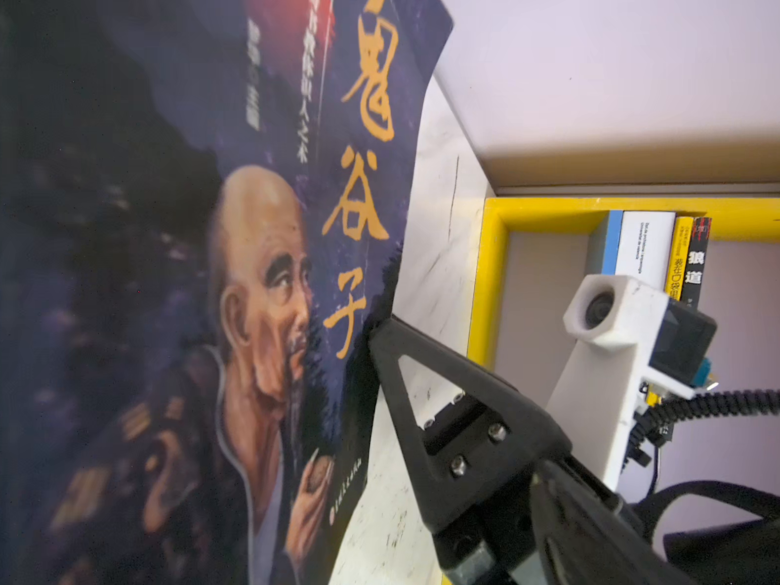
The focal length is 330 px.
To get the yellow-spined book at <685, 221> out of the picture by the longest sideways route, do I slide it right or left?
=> left
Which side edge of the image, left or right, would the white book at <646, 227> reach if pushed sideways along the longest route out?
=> left
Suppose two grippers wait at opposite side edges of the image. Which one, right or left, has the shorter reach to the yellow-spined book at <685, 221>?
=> right
